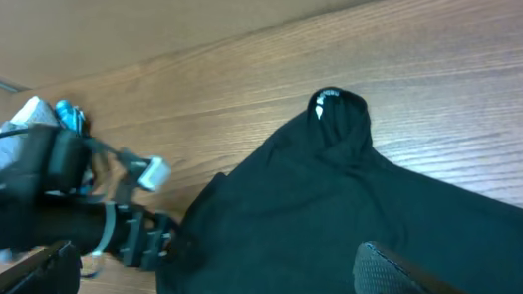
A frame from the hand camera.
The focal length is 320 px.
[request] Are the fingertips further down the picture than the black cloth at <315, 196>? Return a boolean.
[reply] True
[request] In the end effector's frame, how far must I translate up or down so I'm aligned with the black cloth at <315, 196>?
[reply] Down 19.4 cm
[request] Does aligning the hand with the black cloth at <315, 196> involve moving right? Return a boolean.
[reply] True
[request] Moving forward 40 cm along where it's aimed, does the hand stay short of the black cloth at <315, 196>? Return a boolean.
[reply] False
